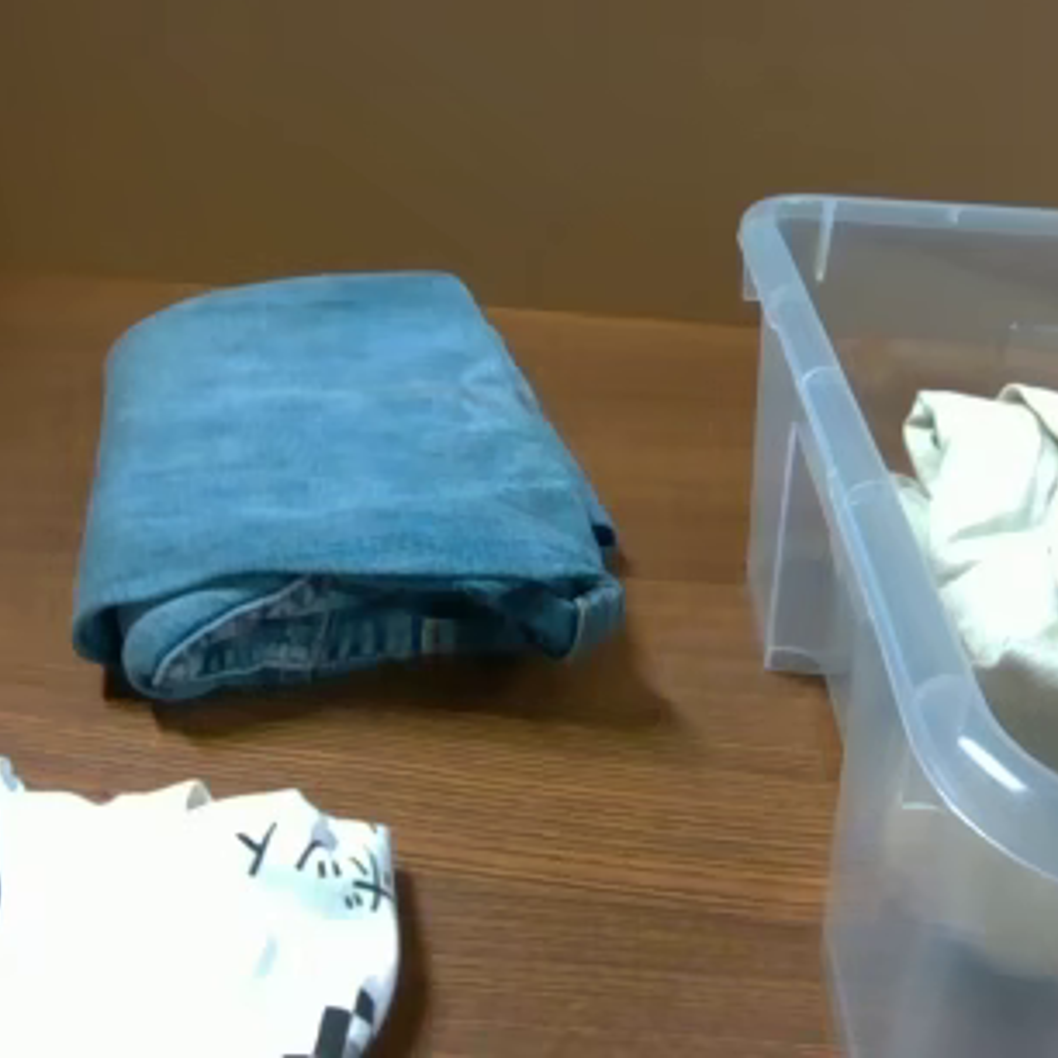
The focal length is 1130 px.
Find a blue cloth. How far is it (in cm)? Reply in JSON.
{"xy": [347, 516], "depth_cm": 35.2}
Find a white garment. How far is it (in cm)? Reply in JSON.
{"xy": [191, 935], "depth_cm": 24.3}
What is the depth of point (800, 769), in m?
0.335
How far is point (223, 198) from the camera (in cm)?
61.0
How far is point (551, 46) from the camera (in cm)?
55.3
